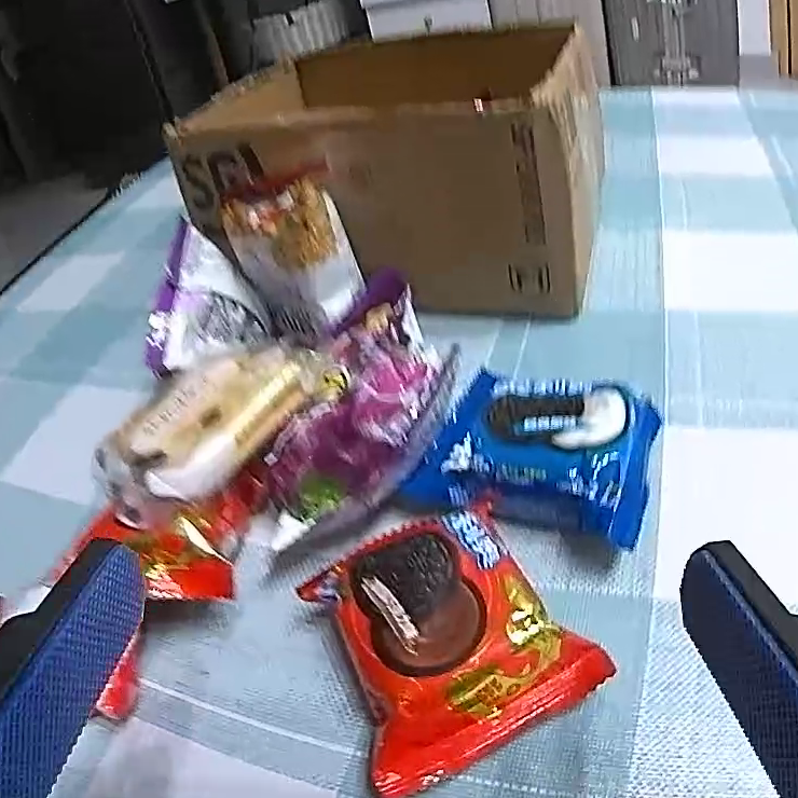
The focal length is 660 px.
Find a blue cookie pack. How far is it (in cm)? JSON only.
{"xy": [545, 450], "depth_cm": 21.9}
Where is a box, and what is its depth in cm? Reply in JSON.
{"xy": [426, 180], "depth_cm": 29.1}
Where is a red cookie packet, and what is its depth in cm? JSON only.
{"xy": [448, 644], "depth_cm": 17.6}
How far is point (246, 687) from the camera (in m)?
0.205
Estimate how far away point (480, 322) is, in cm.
33.1
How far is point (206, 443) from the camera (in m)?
0.219
